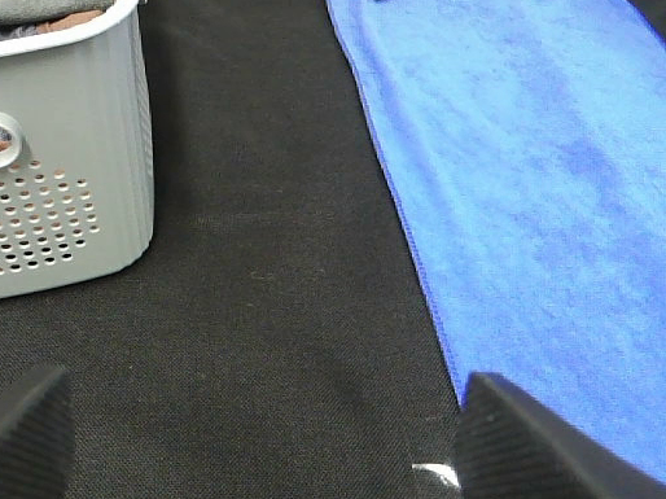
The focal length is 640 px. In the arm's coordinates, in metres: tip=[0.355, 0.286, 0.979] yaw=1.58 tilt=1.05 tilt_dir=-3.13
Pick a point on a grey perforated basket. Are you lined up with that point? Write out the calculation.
Grey perforated basket: pixel (1, 213)
Spot straight below the gripper: below the image
Error right in the image ≈ -0.146 m
Error up in the image ≈ 0.191 m
Image right, in the arm's axes = (cos(yaw), sin(yaw)) = (cos(1.58), sin(1.58)) = (-0.009, 1.000)
Image up, in the arm's axes = (-sin(yaw), cos(yaw)) = (-1.000, -0.009)
Move = error right * image right + error up * image up = -0.146 * (-0.009, 1.000) + 0.191 * (-1.000, -0.009) = (-0.190, -0.148) m
Goal = tip + move = (0.355, 0.286) + (-0.190, -0.148) = (0.165, 0.138) m
Length of the move = sqrt((-0.190)^2 + (-0.148)^2) = 0.241 m
Lined up (within 0.02 m)? 0.241 >= 0.02, so no
